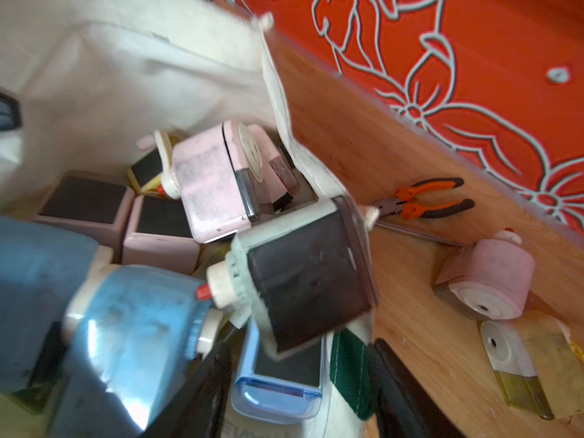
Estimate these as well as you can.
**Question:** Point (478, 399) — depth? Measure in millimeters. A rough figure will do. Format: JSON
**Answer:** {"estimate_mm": 266}

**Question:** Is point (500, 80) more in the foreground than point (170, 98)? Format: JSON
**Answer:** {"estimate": false}

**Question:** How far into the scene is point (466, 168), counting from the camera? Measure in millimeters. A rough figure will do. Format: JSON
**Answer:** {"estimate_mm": 377}

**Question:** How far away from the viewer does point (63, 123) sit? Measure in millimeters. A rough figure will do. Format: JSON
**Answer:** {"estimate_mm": 181}

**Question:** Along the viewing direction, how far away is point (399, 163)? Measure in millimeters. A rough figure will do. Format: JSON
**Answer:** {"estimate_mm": 380}

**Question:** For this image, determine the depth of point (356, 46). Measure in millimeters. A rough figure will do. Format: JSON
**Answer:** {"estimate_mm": 431}

